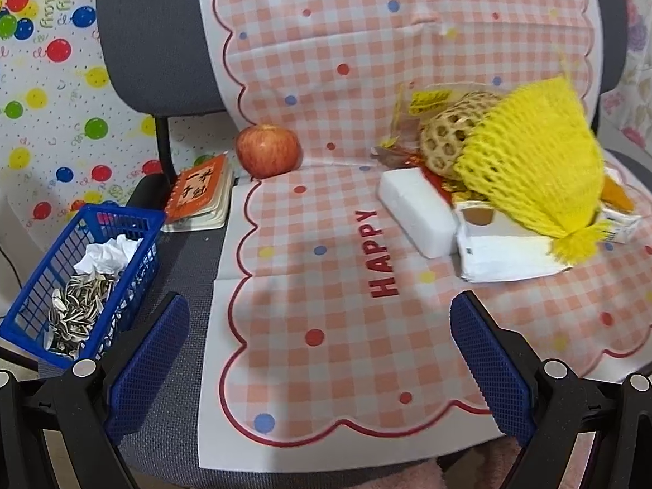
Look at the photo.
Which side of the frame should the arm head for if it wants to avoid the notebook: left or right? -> Right
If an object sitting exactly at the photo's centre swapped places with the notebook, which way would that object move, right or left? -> Left
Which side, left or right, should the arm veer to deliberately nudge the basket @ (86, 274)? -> Left
